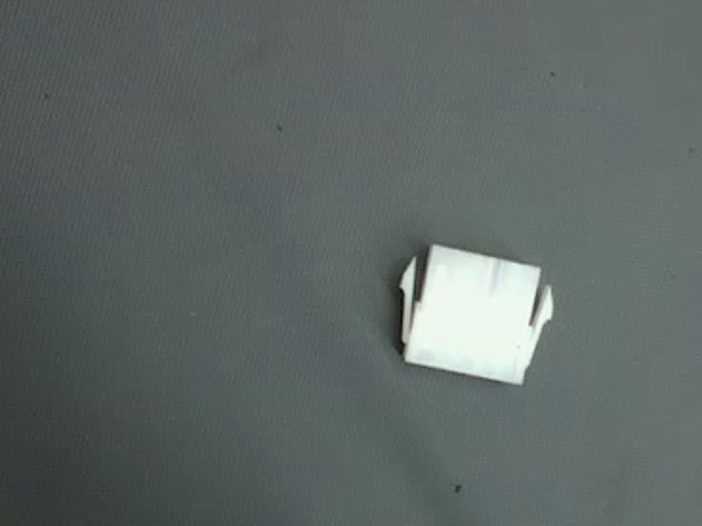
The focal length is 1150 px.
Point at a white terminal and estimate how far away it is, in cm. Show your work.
Pixel: (475, 315)
Endpoints: (402, 299), (542, 328)
Span in the image = √((542 − 402)² + (328 − 299)²) = 143 px
True span ≈ 2.9 cm
Distance = focal length × true span / span in the image = 1150 × 2.9 / 143 = 23.3 cm
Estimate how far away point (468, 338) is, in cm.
23.4
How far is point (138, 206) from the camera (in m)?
0.234
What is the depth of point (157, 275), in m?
0.236
